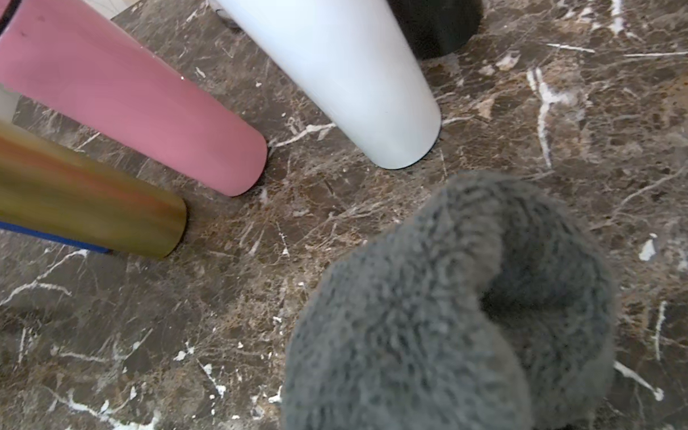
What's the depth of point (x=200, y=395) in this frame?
About 317 millimetres from the camera.
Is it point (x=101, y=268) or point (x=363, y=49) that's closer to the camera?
Should be point (x=363, y=49).
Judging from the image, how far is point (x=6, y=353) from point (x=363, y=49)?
Looks like 562 millimetres.
